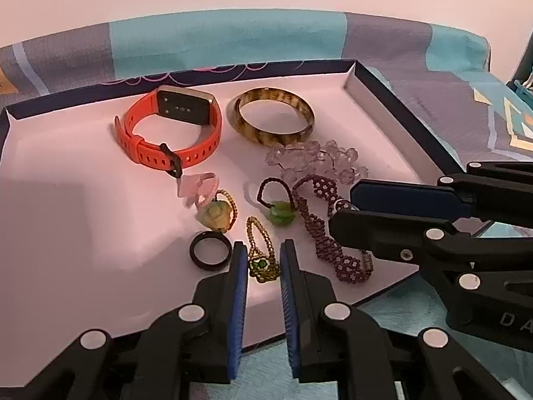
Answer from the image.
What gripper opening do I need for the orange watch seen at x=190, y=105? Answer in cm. Best guess: 6.9 centimetres.
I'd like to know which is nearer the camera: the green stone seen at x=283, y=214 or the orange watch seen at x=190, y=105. The green stone is closer to the camera.
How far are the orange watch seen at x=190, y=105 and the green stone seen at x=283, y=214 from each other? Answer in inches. That's roughly 4.0 inches.
